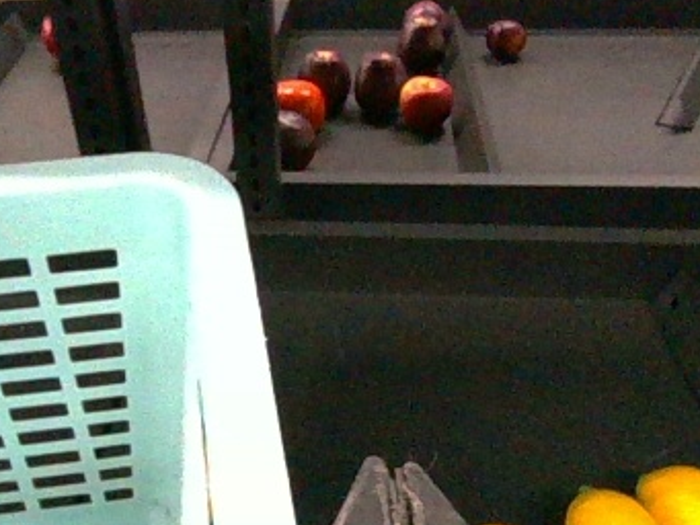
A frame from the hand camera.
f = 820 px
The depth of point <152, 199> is twenty-nine centimetres.
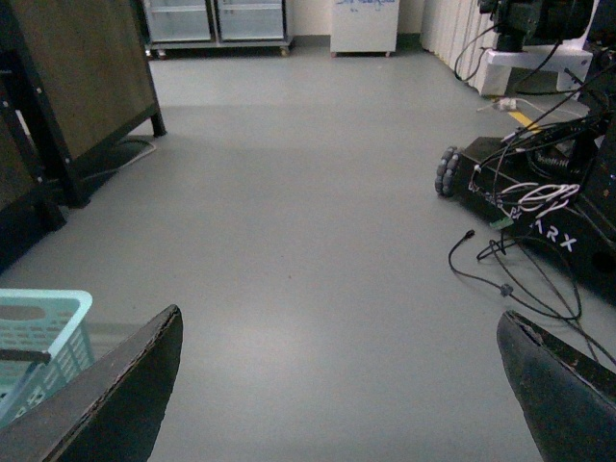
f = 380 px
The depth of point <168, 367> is nine centimetres.
